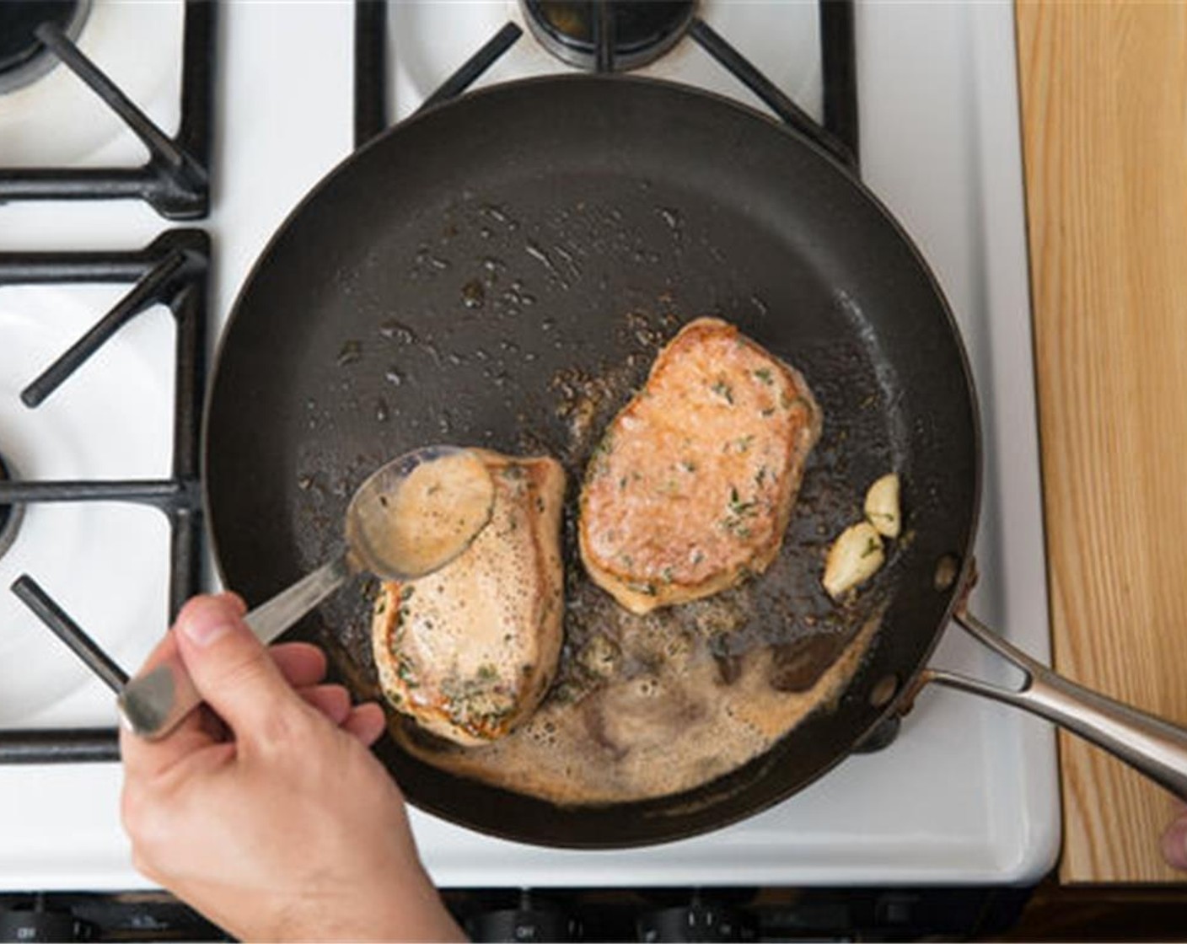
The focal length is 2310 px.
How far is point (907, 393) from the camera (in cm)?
98.0
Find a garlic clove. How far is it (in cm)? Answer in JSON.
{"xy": [852, 558], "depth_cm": 95.7}
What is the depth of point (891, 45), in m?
1.027
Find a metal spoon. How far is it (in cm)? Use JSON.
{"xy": [357, 556], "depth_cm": 93.3}
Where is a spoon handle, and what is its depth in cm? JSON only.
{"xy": [171, 674], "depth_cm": 80.2}
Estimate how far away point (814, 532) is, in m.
0.967
